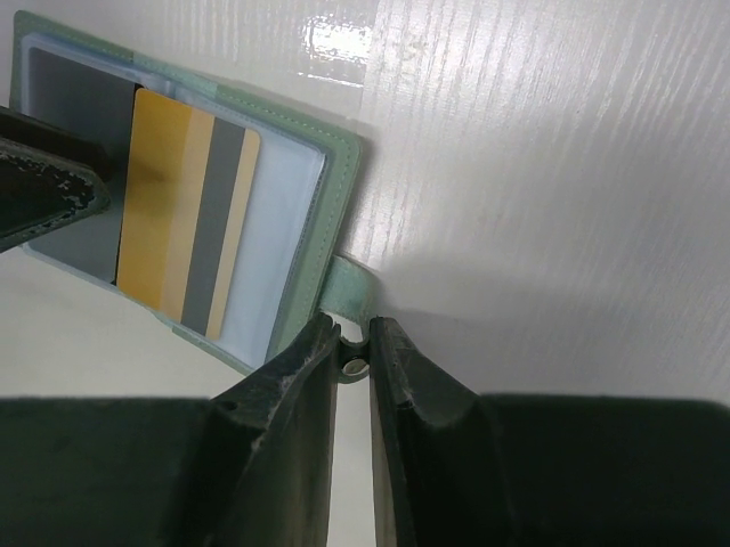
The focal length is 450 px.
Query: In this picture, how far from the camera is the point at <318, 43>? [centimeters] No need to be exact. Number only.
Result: 15
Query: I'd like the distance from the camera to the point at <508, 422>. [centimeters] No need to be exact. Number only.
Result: 3
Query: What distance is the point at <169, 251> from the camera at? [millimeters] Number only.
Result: 179
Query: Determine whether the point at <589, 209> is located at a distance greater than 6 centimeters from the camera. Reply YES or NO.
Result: YES
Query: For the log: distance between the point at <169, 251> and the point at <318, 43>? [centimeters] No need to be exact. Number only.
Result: 10
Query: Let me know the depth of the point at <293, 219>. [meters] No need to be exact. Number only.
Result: 0.16
